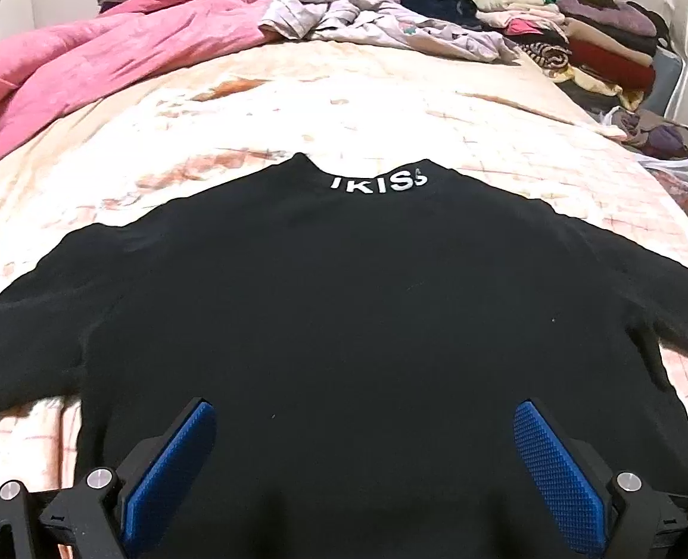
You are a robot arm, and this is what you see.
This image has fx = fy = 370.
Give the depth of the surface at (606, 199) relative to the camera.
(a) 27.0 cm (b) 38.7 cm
(b) 38.7 cm
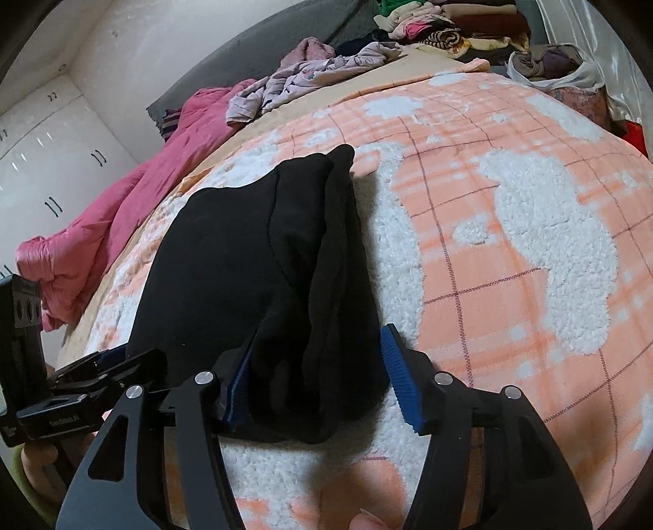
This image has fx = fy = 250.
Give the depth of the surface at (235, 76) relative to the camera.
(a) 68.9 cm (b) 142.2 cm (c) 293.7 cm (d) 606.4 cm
(b) 142.2 cm
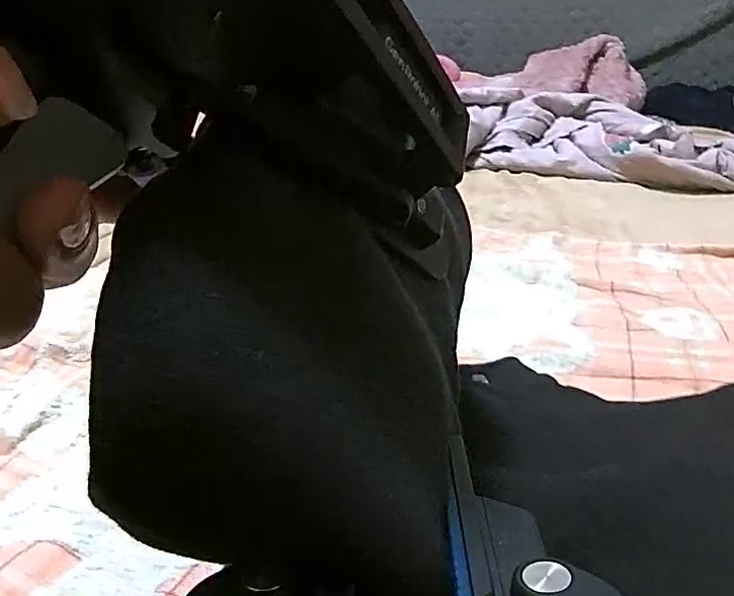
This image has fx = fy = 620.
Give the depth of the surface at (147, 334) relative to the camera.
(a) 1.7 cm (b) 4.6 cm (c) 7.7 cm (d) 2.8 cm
(c) 7.7 cm
